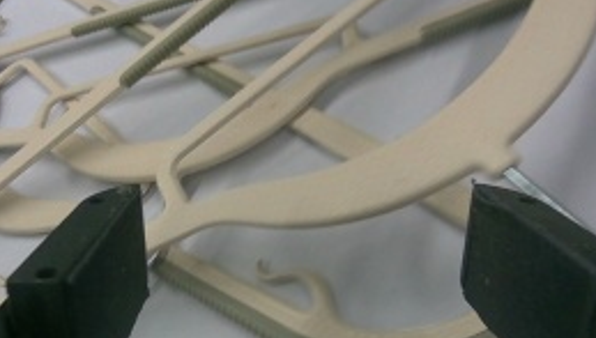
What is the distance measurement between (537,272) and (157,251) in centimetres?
12.7

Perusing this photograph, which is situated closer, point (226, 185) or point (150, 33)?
point (226, 185)

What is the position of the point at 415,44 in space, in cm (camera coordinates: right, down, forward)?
(4.7, -5.1, 20.8)

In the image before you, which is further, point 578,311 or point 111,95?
point 111,95

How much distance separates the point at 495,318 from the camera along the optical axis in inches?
3.60

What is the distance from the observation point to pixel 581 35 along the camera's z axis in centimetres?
13.4

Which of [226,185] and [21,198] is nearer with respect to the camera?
[226,185]

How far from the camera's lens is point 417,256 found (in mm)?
152

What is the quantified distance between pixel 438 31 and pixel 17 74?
23.7 centimetres

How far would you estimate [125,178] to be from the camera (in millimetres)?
202

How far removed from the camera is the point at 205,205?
0.557ft

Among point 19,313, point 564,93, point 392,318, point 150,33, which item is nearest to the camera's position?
point 19,313

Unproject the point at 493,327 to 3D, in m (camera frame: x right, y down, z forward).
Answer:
(0.035, 0.029, 0.092)

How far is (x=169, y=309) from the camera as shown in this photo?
0.16 metres

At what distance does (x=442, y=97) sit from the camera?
0.624 feet

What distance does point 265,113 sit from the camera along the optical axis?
20.5 cm

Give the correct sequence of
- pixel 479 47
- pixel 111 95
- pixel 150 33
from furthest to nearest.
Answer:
pixel 150 33 > pixel 111 95 > pixel 479 47

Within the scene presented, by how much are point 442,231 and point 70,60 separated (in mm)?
229

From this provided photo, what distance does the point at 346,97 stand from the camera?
0.20 m

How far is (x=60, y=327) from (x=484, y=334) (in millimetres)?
105

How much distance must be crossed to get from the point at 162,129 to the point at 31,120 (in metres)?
0.08

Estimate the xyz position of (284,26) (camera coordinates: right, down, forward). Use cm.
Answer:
(-0.7, -6.9, 24.4)

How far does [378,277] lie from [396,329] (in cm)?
1.8
